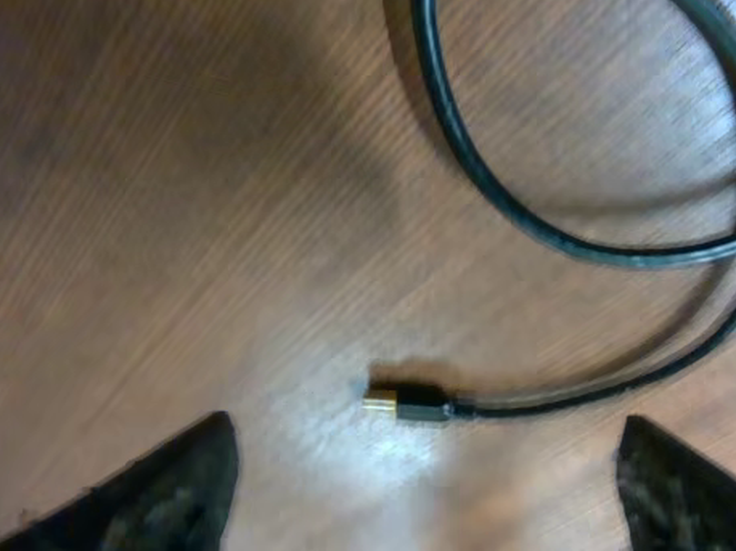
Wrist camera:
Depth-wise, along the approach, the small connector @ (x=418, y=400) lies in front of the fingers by 7.9 cm.
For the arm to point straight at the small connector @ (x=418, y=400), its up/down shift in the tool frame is 5.4 cm down.
